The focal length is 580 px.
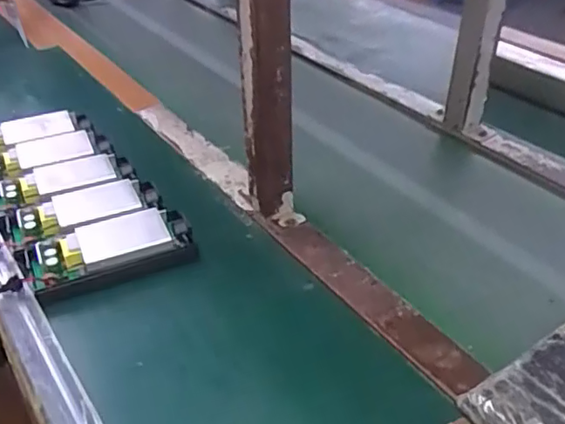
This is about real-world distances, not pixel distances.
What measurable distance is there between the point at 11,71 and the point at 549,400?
139.8cm

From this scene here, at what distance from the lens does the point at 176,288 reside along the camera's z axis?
2.052ft

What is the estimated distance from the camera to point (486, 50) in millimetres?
787

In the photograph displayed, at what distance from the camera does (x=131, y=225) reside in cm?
64.2

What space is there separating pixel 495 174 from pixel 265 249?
379 mm

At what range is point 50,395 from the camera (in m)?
0.50

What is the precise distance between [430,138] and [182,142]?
39.1 centimetres

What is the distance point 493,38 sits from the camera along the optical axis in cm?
77.9

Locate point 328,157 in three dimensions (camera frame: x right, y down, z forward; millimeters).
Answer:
(72, -86, 910)

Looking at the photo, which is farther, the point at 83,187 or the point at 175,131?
the point at 175,131

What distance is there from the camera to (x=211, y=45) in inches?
55.93

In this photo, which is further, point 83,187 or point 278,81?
point 83,187

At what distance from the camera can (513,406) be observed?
465 mm

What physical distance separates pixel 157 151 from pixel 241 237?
0.27 m

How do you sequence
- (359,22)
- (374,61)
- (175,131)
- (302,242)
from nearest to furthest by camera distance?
(302,242)
(175,131)
(374,61)
(359,22)

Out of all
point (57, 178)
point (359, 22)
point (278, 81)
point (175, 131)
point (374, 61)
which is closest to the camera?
point (278, 81)

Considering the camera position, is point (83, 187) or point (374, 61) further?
point (374, 61)

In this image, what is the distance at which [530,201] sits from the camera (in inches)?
30.88

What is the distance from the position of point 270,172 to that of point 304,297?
0.514ft

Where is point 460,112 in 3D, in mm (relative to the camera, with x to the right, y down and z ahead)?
(267, -150, 867)

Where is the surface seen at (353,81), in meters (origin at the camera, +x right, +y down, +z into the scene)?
(0.130, -0.239, 1.063)

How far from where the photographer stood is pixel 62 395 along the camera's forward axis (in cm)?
49.1

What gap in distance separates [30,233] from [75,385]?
227mm
